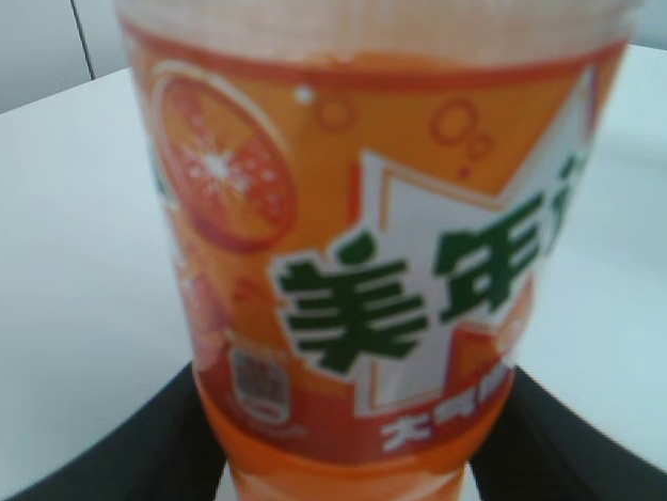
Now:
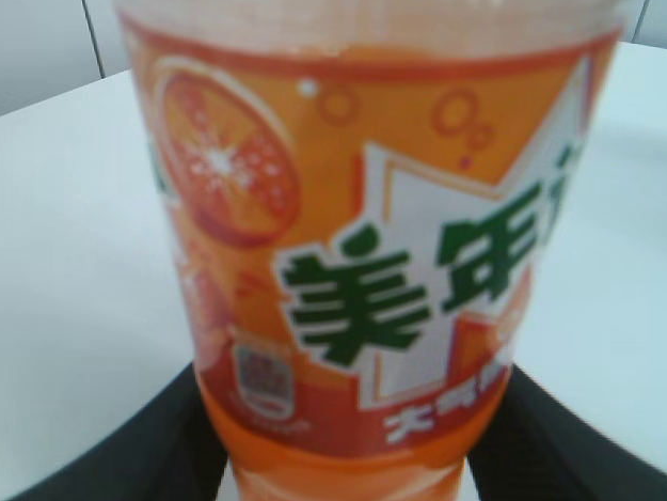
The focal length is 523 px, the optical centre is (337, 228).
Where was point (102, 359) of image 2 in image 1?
[97, 362]
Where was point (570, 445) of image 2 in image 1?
on the gripper
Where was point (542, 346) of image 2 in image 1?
[534, 345]
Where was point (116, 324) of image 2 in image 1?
[111, 326]
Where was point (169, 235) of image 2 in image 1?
[162, 237]
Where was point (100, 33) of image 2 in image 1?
[92, 34]
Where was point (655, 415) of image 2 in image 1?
[645, 411]
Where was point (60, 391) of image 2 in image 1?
[55, 394]
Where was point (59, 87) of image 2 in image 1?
[50, 88]
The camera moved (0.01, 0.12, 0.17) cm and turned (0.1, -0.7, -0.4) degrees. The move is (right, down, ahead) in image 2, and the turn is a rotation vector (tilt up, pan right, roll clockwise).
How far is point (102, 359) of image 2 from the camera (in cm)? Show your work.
In image 1: (97, 362)
Lens distortion: small
With the camera's turn undone = (97, 362) rotated by (-0.1, 0.7, 0.4) degrees = (104, 361)
Parallax in x = 104 − 102 = 2 px, too small to triangulate
Depth by eye ≈ 21.7 cm
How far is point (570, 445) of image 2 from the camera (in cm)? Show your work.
In image 1: it moves with the camera, so can't triangulate
Depth by eye ≈ 7.8 cm
